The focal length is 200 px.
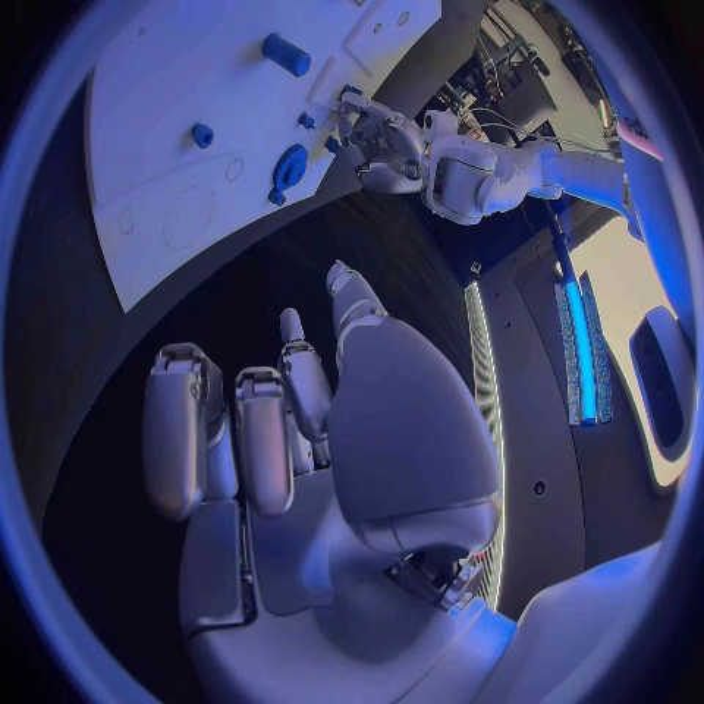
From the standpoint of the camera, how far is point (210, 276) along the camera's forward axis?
288 millimetres

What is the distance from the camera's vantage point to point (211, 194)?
153 mm

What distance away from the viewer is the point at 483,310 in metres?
1.98

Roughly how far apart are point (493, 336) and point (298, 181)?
211.7 cm

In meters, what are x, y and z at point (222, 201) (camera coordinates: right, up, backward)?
(-0.143, 0.139, -0.175)

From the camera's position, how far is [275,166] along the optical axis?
0.21 m

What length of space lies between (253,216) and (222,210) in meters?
0.08

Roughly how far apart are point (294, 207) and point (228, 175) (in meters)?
0.26

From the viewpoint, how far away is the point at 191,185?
0.399 ft

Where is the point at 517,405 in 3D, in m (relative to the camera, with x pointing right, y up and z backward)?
(1.302, -0.325, -1.161)

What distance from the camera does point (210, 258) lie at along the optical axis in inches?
10.03

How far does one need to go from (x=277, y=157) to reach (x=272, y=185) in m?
0.04

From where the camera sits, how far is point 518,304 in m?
1.58

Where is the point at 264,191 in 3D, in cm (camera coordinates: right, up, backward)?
(-11.8, 18.6, -23.5)

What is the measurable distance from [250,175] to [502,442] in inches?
67.03

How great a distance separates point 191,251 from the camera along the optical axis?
18.2cm

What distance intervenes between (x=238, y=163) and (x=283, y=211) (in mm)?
226

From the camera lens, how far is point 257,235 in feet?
1.14
